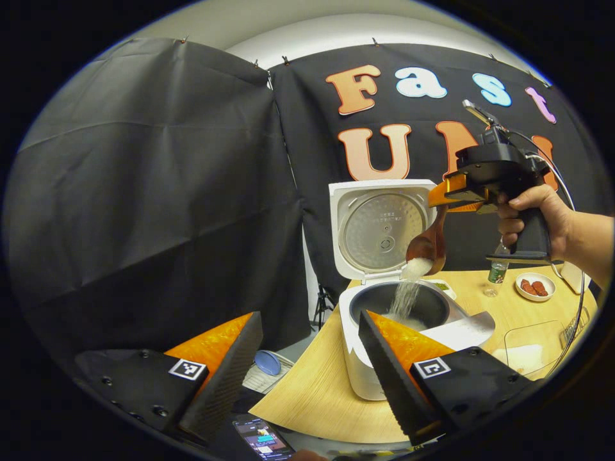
Is the spot at pixel (270, 204) nearer the camera than the spot at pixel (244, 134) is? Return a boolean. False
How far is the spot at pixel (224, 220) from me, looking through this camera? (in cm) 65.1 centimetres.
Report the point-to-point distance between the spot at pixel (298, 202) and the spot at pixel (244, 134). (in cm) 48.0 centimetres.
Check if the spot at pixel (394, 301) is closer to camera than the spot at pixel (325, 207). Return a boolean. True
Of the spot at pixel (298, 202) and the spot at pixel (229, 168), is the latter farther from the camera? Return a boolean. False
The spot at pixel (229, 168) and the spot at pixel (270, 204): distance? (in cm) 26.8 centimetres.
Tell me how far it is between the spot at pixel (325, 207) and the spot at pixel (394, 301). (in cm) 68.4 centimetres.
